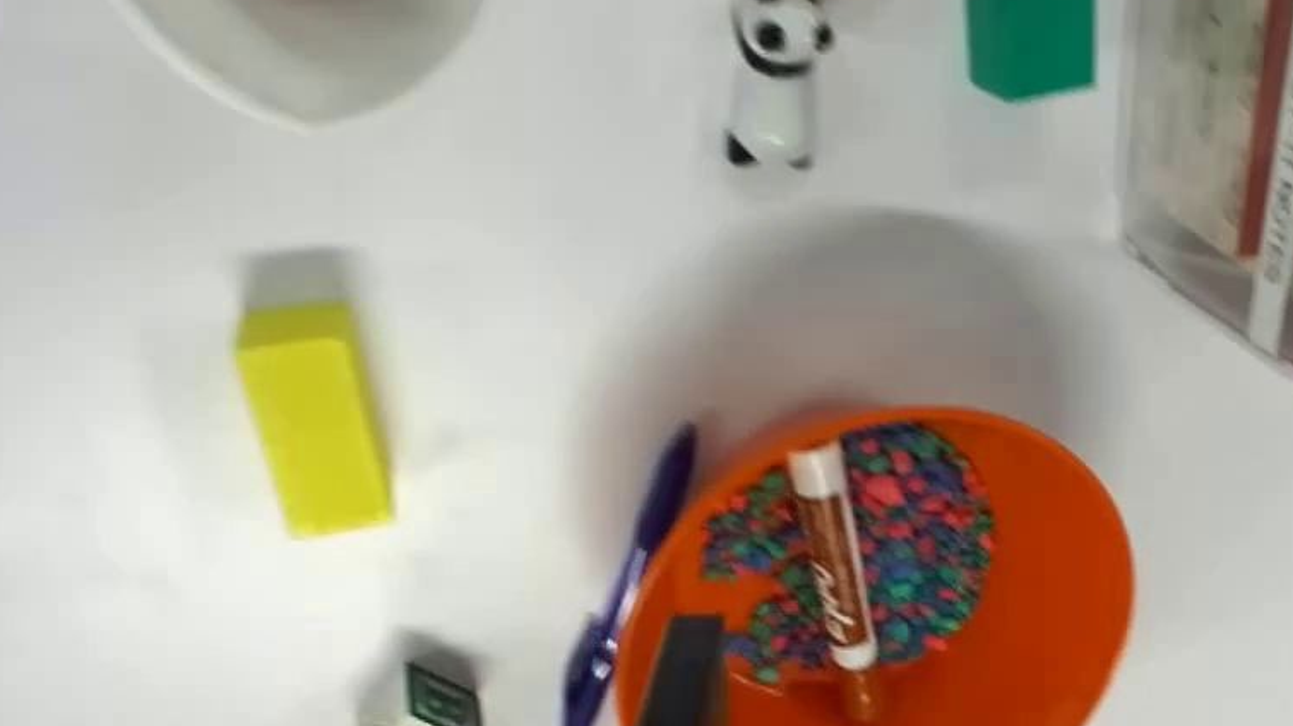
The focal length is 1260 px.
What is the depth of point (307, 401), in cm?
35.2
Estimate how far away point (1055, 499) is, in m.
0.437
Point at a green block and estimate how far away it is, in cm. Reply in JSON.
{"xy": [1026, 5], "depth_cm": 35.8}
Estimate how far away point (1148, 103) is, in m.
0.403
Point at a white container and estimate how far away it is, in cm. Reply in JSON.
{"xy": [303, 40], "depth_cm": 27.0}
